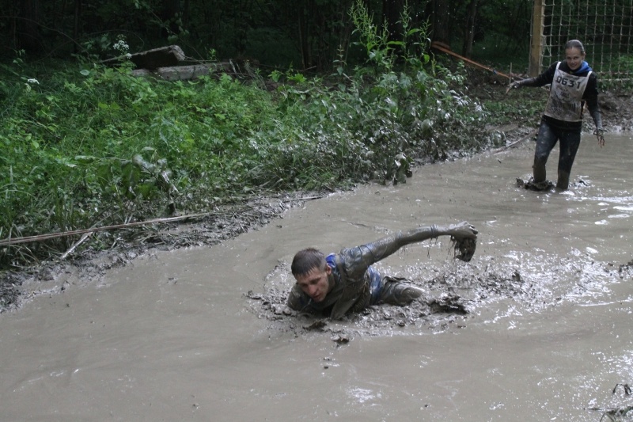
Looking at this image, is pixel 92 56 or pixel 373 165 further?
pixel 92 56

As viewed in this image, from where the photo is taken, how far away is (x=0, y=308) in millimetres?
4719

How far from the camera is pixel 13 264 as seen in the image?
523 cm

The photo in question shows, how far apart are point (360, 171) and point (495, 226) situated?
2159 millimetres

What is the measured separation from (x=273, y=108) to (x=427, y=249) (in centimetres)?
484

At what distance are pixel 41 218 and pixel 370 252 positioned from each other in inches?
117

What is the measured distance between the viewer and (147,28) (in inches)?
672

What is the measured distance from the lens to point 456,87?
13.2m

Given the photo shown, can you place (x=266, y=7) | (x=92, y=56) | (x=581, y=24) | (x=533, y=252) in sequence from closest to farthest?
(x=533, y=252), (x=92, y=56), (x=581, y=24), (x=266, y=7)

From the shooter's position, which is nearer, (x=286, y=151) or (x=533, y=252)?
(x=533, y=252)

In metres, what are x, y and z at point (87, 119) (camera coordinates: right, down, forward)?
(-3.03, -1.20, 8.96)

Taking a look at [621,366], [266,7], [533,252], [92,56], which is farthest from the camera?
[266,7]

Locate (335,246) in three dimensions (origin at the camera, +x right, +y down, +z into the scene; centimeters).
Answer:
(17, 31, 586)

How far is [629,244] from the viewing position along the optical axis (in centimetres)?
584

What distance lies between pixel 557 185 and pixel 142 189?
15.3ft

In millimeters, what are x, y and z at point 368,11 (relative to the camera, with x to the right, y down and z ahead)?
(1301, -5006, 17016)

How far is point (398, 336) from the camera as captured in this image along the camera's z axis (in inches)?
167

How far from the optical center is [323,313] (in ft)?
15.2

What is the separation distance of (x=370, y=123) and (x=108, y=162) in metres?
3.66

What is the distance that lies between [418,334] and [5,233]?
11.1ft

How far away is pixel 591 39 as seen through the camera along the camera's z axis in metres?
18.5

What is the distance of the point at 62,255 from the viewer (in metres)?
5.41

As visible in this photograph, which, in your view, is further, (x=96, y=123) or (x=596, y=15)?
(x=596, y=15)
